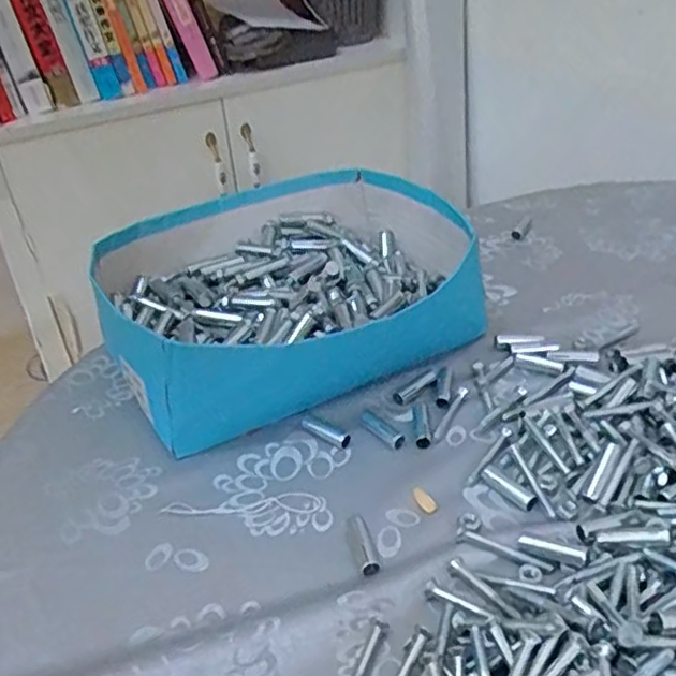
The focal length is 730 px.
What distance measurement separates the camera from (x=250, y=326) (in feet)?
1.85

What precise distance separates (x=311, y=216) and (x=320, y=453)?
11.09 inches

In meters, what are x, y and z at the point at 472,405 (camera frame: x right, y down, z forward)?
(0.100, 0.050, 0.539)

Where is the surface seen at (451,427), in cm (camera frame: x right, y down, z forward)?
(8.1, 6.5, 52.0)

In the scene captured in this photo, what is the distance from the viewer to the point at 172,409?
492 millimetres

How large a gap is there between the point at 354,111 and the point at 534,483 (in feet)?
3.33

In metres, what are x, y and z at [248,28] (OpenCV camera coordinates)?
(-0.147, -0.505, 1.213)

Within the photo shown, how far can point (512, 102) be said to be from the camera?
1.30 metres

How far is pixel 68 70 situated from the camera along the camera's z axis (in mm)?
1197

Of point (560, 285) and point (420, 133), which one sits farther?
point (420, 133)

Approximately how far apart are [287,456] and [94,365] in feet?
0.70

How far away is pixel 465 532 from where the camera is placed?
0.43 m

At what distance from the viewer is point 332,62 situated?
1.30m

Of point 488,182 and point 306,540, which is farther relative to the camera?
point 488,182

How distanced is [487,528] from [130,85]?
1020 mm

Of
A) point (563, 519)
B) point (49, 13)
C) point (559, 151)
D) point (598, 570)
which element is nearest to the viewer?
point (598, 570)

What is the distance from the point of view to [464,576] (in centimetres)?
41.1

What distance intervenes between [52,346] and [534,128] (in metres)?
0.94

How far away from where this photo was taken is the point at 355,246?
27.06 inches

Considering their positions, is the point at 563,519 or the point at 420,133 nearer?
the point at 563,519

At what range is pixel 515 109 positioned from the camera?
4.267 ft

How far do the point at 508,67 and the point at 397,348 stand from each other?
0.93 meters

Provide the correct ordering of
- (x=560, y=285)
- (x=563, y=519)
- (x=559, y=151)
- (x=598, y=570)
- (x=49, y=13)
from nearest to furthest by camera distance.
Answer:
1. (x=598, y=570)
2. (x=563, y=519)
3. (x=560, y=285)
4. (x=49, y=13)
5. (x=559, y=151)
